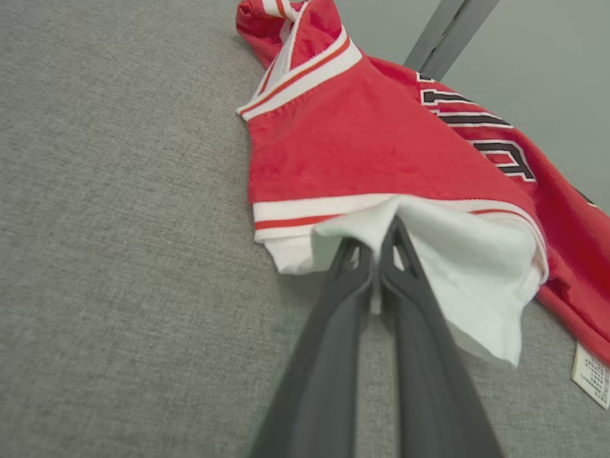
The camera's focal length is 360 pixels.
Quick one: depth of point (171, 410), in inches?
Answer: 4.8 in
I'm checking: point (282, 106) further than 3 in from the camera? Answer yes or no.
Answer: Yes
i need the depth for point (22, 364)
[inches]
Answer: 4.7 in
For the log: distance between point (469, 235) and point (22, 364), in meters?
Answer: 0.149 m
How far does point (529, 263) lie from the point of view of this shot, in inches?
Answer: 5.7 in
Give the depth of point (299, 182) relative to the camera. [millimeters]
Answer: 167 mm
